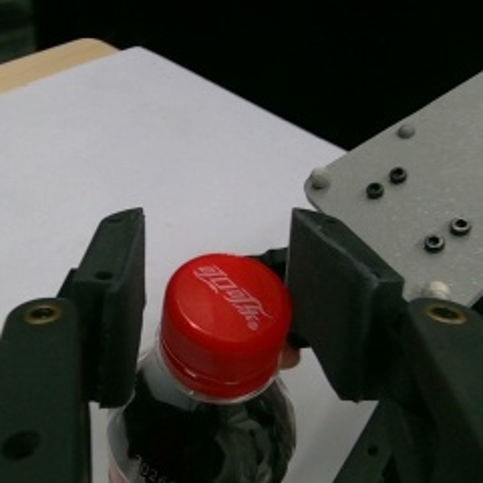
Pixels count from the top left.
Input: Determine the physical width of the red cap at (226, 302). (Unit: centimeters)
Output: I'd say 2.9 cm.
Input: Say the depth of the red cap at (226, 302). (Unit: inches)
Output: About 4.1 in.
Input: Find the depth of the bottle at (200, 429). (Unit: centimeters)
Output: Roughly 11.8 cm.
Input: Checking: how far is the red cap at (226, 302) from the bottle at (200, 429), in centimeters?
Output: Roughly 3.9 cm in a straight line.
